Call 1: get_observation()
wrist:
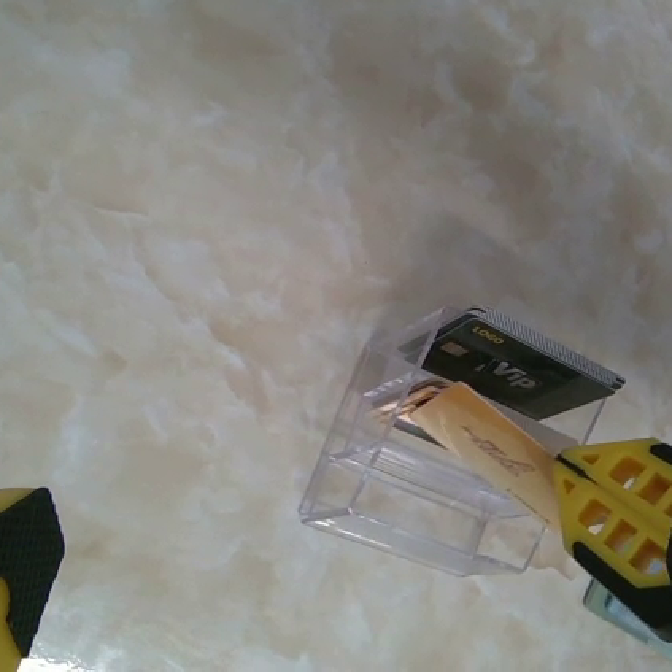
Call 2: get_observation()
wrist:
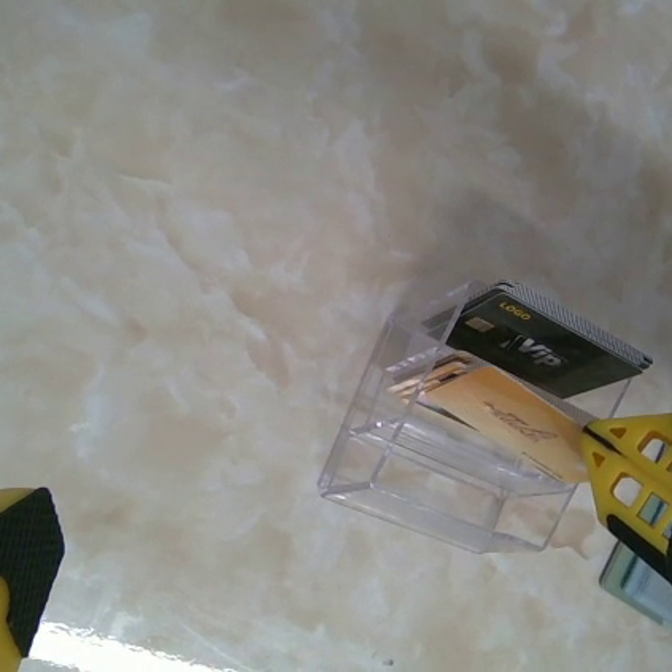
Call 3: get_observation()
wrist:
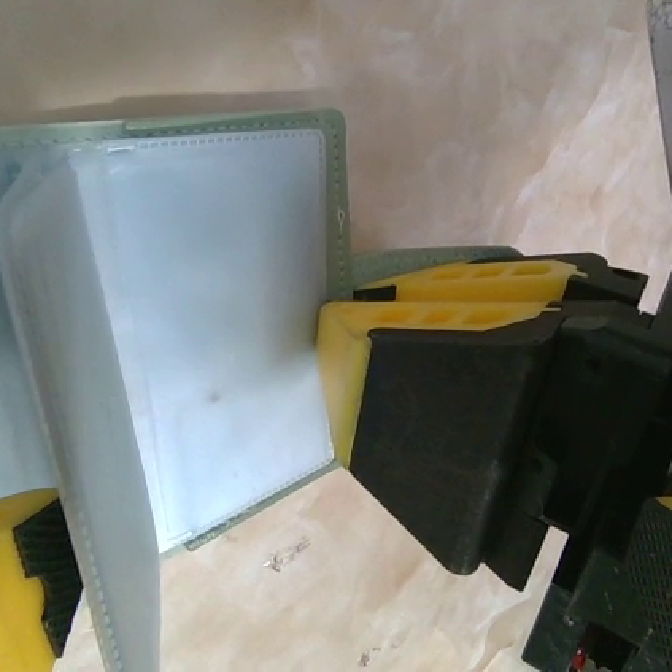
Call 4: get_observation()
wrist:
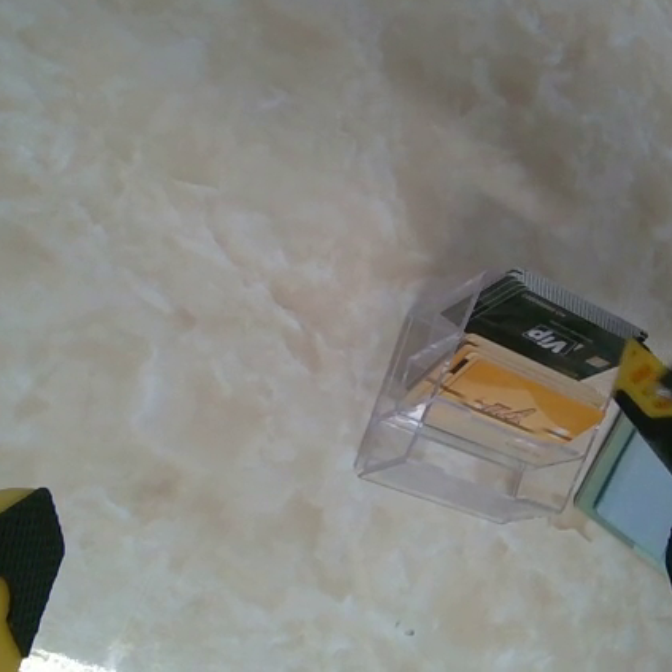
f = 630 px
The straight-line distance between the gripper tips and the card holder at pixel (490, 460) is 29.4 centimeters.
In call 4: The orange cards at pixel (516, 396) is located 24.0 centimeters from the end effector's fingertips.
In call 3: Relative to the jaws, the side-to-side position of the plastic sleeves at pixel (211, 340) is 3.6 centimeters left.
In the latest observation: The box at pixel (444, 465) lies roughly 27.8 centimeters from the fingertips.
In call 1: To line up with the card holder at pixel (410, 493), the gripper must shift right.
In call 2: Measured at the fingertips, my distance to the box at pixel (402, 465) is 23.8 centimeters.
